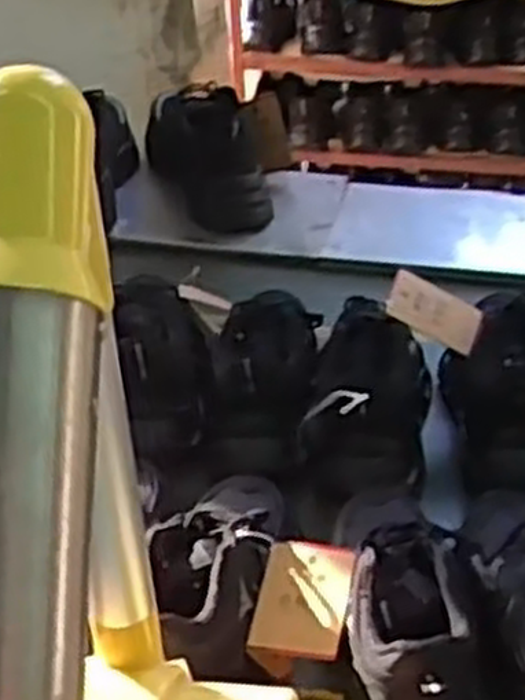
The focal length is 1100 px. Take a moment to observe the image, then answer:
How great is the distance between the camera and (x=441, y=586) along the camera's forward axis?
0.78m

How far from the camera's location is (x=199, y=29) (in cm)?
186.8

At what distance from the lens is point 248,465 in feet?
3.37

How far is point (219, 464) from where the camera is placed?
1.03 m

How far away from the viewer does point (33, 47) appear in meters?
1.85

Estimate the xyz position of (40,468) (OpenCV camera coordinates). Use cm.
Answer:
(-7.6, 4.2, 38.7)

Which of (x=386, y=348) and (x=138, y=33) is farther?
(x=138, y=33)

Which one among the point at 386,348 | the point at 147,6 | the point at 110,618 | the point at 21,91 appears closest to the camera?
the point at 21,91

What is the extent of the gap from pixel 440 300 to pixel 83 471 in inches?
29.91

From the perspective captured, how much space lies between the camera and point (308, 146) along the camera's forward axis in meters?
2.94

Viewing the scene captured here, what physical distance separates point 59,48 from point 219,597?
126.0 centimetres

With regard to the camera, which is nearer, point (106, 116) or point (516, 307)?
point (516, 307)

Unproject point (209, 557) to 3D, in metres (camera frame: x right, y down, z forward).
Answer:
(-0.039, 0.154, 0.809)

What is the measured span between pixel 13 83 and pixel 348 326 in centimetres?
70.6

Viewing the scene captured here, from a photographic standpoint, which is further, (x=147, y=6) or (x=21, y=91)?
(x=147, y=6)

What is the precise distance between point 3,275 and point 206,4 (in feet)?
5.18

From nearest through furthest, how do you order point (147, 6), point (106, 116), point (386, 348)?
point (386, 348)
point (106, 116)
point (147, 6)

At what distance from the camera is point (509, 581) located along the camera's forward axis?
796 millimetres

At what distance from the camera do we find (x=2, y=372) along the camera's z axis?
390mm

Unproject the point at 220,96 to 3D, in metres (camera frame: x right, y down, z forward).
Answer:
(-0.052, -0.329, 1.528)

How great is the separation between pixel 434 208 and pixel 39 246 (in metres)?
1.21

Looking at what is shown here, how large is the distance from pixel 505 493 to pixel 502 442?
3.37 inches

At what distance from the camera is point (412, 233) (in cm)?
149.0
